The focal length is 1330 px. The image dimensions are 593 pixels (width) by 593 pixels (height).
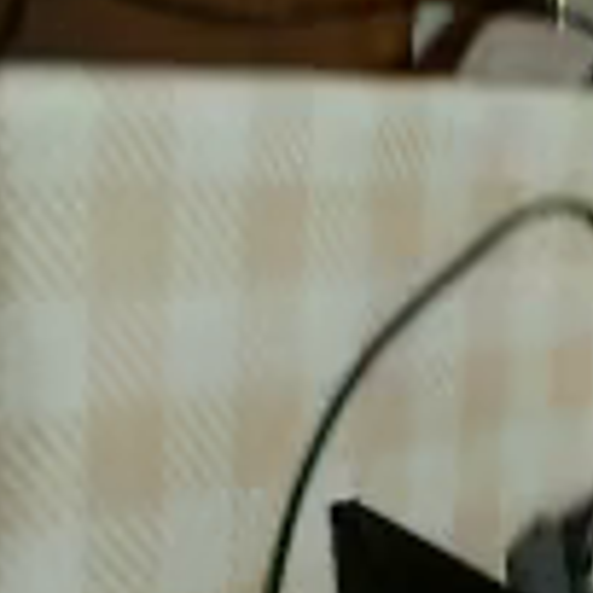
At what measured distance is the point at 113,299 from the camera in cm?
38.3

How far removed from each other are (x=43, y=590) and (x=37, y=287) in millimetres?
86

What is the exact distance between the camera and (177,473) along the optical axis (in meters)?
0.408

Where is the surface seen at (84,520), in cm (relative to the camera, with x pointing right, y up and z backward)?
(-6.1, -6.5, -38.2)

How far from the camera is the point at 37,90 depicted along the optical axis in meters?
0.356

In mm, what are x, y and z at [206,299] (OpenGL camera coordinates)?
(-28, -1, -412)

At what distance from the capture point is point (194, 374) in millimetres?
411

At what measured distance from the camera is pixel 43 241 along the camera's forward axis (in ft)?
1.186

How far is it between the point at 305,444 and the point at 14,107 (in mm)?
164

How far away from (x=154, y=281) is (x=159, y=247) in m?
0.011

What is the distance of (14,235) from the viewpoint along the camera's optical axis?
354 millimetres

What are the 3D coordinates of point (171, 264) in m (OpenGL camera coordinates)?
(-0.037, 0.010, -0.399)

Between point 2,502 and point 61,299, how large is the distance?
5.9cm

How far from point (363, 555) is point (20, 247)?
7.79 inches

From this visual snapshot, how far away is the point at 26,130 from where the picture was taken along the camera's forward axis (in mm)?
354

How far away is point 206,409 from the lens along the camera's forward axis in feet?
1.366

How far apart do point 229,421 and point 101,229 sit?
83 mm

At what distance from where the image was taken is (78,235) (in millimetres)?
371
